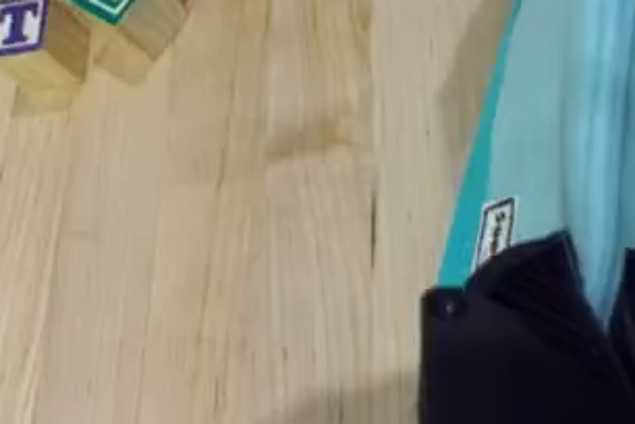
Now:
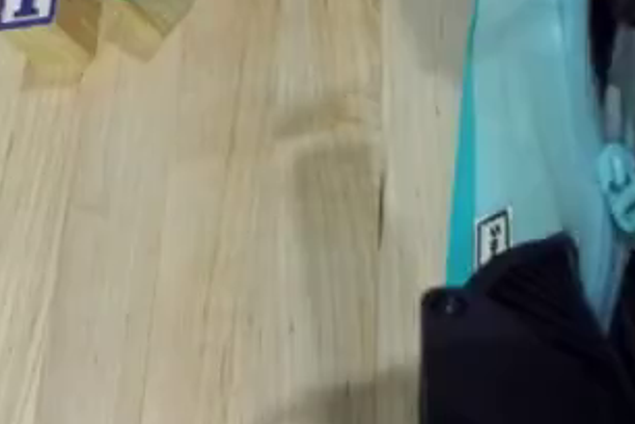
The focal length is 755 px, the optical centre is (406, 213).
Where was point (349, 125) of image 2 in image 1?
[340, 147]
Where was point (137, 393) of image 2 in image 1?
[131, 422]
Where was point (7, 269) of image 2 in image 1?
out of view
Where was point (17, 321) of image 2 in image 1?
[10, 350]
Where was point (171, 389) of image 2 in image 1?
[165, 417]
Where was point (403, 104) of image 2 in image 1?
[394, 126]
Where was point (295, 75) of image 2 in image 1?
[285, 98]
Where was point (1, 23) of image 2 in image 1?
out of view
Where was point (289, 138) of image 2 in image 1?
[280, 161]
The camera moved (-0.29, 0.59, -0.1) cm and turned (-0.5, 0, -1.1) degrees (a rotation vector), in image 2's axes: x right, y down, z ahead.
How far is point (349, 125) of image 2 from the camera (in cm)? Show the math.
Same point in image 1: (340, 147)
Lens distortion: small
Without the rotation = (340, 147) rotated by (0.5, 0, 1.1) degrees = (341, 139)
Disparity in y = 139 − 125 = 14 px
Pixels from centre = 139 − 213 = -74 px
Depth = (focal length × move down − pixels from centre × move ahead) / disparity = (755 × 0.59 − (-74) × (-0.1)) / 14 = (445.45 − 7.4) / 14 = 438.05 / 14 = 31.3 cm
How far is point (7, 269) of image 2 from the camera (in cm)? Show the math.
Same point in image 1: out of view, so can't triangulate
Depth by eye ≈ 31.9 cm
